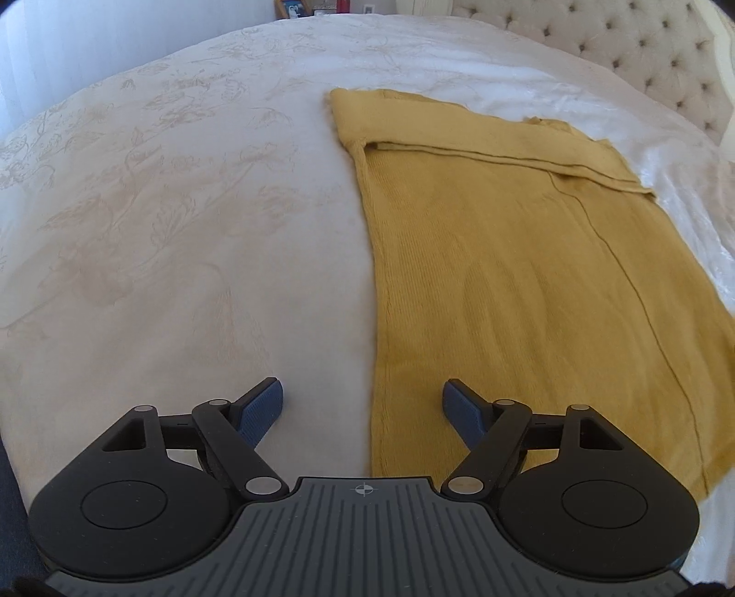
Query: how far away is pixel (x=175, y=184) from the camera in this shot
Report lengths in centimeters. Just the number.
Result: 22.4
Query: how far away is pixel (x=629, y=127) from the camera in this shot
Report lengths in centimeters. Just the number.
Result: 47.1
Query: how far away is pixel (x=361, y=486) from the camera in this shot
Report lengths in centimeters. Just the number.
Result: 6.1
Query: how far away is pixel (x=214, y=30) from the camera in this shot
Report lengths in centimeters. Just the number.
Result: 98.6
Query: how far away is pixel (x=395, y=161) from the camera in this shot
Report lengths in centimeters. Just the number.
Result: 24.9
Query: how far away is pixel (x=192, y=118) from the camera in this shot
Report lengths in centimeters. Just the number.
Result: 29.7
